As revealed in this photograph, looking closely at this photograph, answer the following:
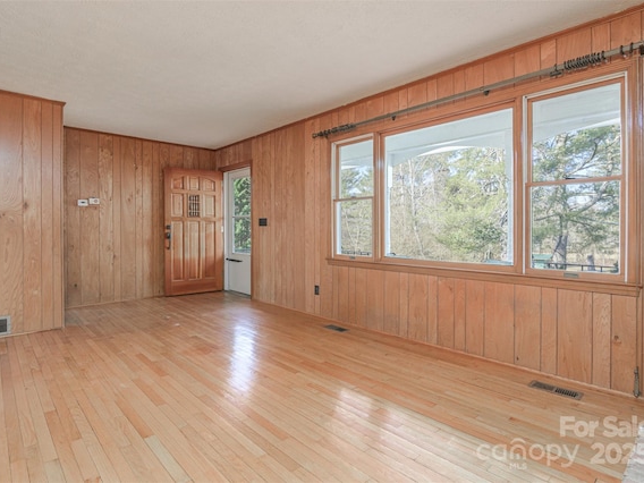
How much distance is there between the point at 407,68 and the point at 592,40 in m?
1.35

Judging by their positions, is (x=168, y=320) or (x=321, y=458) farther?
(x=168, y=320)

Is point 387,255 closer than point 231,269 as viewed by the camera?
Yes

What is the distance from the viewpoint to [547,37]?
2.78 metres

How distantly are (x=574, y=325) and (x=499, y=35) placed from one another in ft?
7.30

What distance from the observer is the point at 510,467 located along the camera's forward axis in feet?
5.70

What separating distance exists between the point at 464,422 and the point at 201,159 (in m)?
6.00

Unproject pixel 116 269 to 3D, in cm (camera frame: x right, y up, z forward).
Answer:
(-322, -43, 562)

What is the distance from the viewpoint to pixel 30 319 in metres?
3.93

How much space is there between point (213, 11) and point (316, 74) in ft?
4.04

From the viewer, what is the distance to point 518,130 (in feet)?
9.73

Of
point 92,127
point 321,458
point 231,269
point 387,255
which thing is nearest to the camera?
point 321,458

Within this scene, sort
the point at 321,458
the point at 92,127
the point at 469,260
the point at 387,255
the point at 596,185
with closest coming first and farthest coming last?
the point at 321,458 < the point at 596,185 < the point at 469,260 < the point at 387,255 < the point at 92,127

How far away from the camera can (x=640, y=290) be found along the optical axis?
8.04ft

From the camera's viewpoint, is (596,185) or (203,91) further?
(203,91)

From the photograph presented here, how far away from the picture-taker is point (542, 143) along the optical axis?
9.45ft

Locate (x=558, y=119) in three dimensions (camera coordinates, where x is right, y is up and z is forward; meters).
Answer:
(1.79, 0.93, 2.81)

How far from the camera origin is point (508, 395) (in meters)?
2.50

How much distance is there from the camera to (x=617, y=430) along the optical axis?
81.6 inches

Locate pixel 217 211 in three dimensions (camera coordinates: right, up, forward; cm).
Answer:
(-188, 54, 647)

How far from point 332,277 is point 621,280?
9.09 ft

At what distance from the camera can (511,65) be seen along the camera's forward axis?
2.99 metres

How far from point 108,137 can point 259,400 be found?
4.99m
